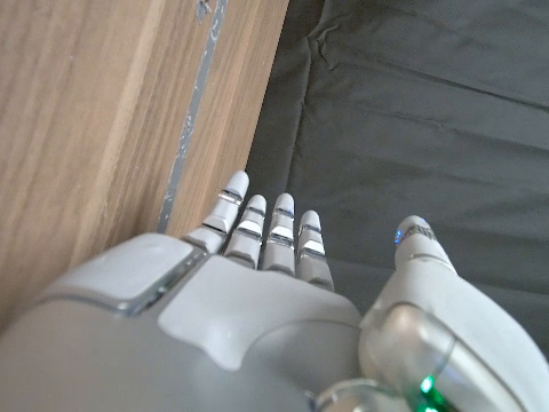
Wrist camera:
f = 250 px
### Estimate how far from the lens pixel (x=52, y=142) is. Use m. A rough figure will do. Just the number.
0.13

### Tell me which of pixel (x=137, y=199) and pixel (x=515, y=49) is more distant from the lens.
pixel (x=515, y=49)

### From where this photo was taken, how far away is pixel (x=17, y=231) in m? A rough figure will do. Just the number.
0.12

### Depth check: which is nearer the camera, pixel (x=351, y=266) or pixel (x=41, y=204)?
pixel (x=41, y=204)

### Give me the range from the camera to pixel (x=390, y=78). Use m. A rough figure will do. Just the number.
0.50

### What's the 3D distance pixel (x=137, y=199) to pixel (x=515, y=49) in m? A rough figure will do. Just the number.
0.74

